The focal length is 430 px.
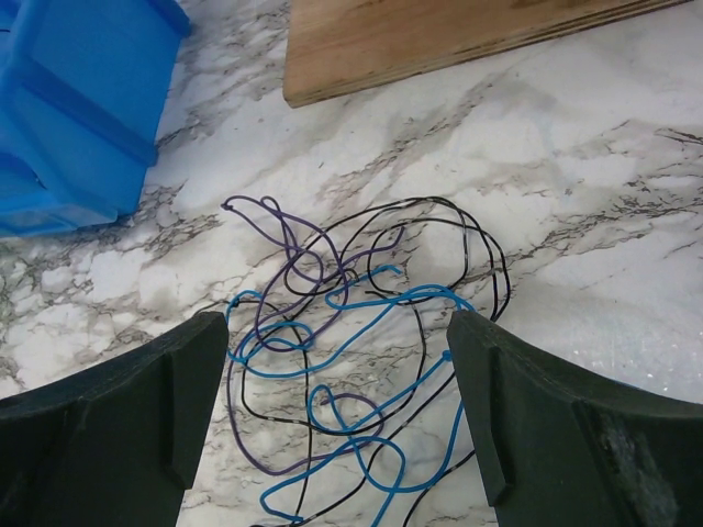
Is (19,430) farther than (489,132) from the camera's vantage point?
No

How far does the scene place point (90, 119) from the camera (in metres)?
0.293

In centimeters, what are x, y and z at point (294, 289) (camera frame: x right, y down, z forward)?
(-3.5, 1.4, 25.6)

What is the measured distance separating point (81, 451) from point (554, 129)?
23.8 centimetres

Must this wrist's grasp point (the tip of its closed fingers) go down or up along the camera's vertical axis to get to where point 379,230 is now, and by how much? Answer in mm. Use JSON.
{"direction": "up", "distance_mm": 40}

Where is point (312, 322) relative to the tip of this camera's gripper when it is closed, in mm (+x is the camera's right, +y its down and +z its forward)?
(-18, 12, 95)

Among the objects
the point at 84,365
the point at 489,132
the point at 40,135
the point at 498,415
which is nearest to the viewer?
the point at 498,415

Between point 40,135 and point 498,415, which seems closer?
point 498,415

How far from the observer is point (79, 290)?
1.091 ft

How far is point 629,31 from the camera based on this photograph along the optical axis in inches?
8.87

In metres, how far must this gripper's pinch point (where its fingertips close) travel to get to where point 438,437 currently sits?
0.090

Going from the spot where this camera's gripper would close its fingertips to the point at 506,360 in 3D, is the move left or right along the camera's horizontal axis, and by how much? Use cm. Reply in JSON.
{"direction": "right", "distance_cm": 4.0}

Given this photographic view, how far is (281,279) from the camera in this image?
262 mm

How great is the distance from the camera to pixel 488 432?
4.32 inches

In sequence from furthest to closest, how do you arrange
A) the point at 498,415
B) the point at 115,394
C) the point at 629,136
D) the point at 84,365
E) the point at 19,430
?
1. the point at 84,365
2. the point at 629,136
3. the point at 498,415
4. the point at 115,394
5. the point at 19,430

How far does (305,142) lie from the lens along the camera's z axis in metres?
0.289

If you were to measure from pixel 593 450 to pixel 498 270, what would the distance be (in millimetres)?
158

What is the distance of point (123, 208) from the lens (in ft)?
1.055

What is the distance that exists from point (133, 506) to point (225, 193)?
0.798ft

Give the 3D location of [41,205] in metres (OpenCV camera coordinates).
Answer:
(-0.213, -0.041, 0.290)

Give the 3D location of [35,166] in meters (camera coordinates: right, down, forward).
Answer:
(-0.197, -0.061, 0.263)

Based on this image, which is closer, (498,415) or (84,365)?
(498,415)

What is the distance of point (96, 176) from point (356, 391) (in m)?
0.235

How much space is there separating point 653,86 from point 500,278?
0.401 ft

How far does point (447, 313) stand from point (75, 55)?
0.297 metres

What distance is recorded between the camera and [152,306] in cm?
29.6

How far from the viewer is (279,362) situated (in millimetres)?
244
